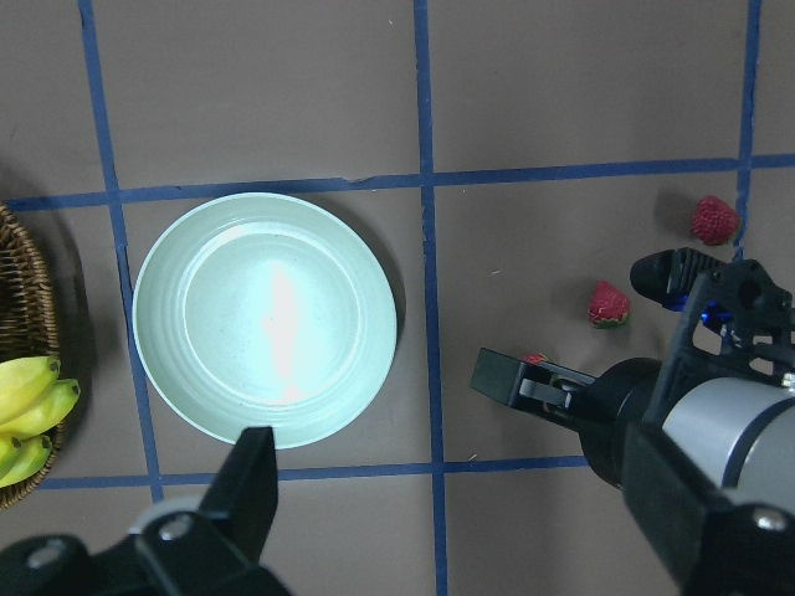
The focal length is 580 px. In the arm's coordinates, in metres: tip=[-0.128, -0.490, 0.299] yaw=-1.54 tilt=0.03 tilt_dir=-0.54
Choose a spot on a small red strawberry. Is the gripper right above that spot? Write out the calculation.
Small red strawberry: at (716, 222)
Spot straight below the gripper: (425, 275)
Offset right in the picture ≈ 0.210 m
Offset up in the picture ≈ 0.040 m
Picture right, in the arm's axes = (cos(yaw), sin(yaw)) = (cos(-1.54), sin(-1.54)) = (0.031, -1.000)
Picture up, in the arm's axes = (-sin(yaw), cos(yaw)) = (1.000, 0.031)
Move = offset right · picture right + offset up · picture up = 0.210 · (0.031, -1.000) + 0.040 · (1.000, 0.031) = (0.047, -0.209) m
New position = tip + move = (-0.128, -0.490) + (0.047, -0.209) = (-0.081, -0.699) m
Length of the move = √(0.047² + (-0.209)²) = 0.214 m
Lined up (within 0.02 m)? 0.214 ≥ 0.02, so no
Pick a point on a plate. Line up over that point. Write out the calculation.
Plate: at (266, 322)
Spot straight below the gripper: (425, 275)
Offset right in the picture ≈ -0.125 m
Offset up in the picture ≈ -0.034 m
Picture right, in the arm's axes = (cos(yaw), sin(yaw)) = (cos(-1.54), sin(-1.54)) = (0.031, -1.000)
Picture up, in the arm's axes = (-sin(yaw), cos(yaw)) = (1.000, 0.031)
Move = offset right · picture right + offset up · picture up = -0.125 · (0.031, -1.000) + (-0.034) · (1.000, 0.031) = (-0.038, 0.124) m
New position = tip + move = (-0.128, -0.490) + (-0.038, 0.124) = (-0.166, -0.366) m
Length of the move = √((-0.038)² + 0.124²) = 0.130 m
Lined up already (within 0.02 m)? 0.130 ≥ 0.02, so no
